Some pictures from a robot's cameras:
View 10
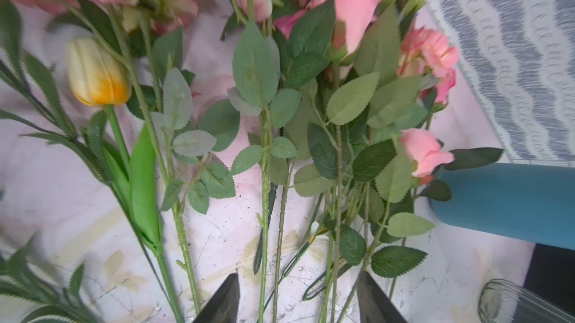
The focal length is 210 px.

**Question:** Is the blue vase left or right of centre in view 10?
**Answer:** right

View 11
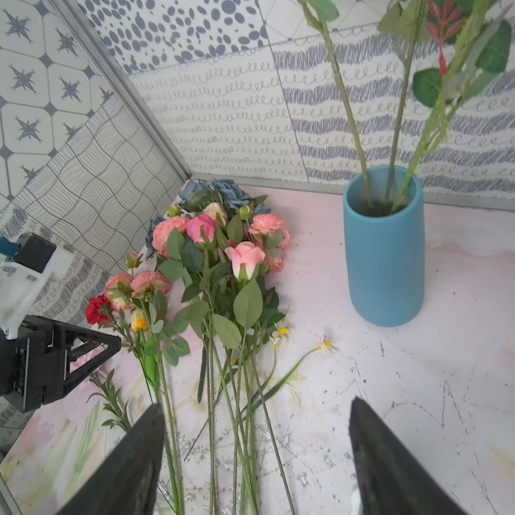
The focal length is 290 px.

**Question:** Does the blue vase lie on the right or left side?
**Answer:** right

